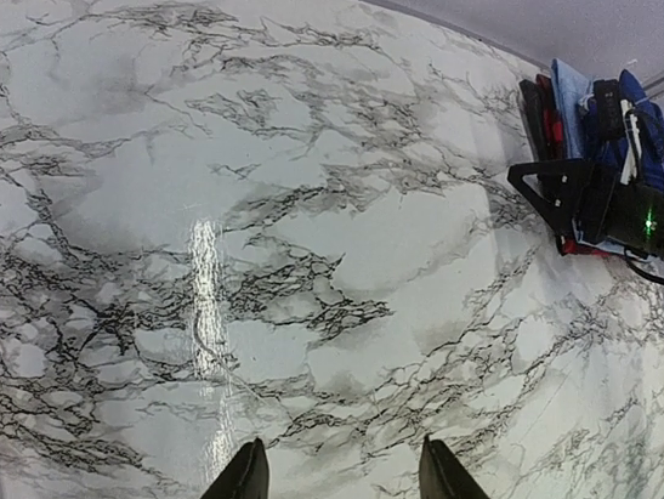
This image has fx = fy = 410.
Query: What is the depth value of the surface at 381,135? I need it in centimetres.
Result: 34.3 centimetres.
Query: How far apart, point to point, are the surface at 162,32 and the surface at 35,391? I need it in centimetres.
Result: 27.9 centimetres.
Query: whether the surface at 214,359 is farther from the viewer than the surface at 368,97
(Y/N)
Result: N.
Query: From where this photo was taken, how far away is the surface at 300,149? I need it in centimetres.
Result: 30.7 centimetres.
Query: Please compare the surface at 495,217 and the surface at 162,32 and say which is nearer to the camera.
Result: The surface at 162,32.
